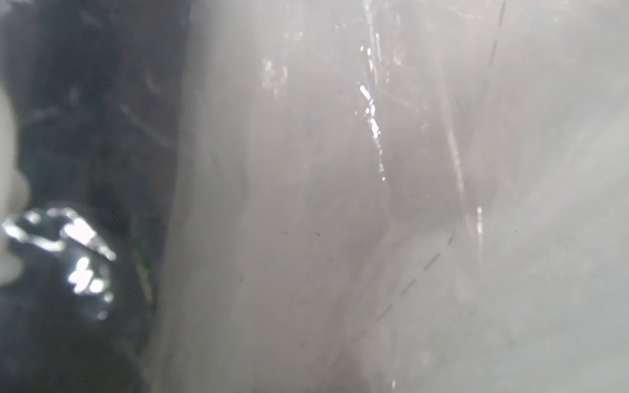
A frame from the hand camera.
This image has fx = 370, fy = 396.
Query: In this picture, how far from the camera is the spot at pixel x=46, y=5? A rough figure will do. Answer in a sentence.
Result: That's 6 cm.
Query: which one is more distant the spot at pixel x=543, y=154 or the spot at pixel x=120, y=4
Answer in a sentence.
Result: The spot at pixel x=543, y=154 is the farther one.
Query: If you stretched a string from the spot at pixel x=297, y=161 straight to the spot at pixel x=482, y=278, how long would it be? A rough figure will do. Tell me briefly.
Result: Estimated: 6 cm.
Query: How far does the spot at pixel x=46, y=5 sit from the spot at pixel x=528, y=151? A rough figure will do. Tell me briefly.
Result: Somewhere around 11 cm.
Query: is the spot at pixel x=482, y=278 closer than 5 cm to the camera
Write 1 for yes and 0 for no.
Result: 0
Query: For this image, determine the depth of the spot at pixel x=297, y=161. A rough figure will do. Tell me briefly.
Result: Looks like 10 cm.
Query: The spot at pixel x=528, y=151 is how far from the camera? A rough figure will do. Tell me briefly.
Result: Roughly 10 cm.
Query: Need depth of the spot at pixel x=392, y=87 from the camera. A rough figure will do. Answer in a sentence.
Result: I'd estimate 11 cm.
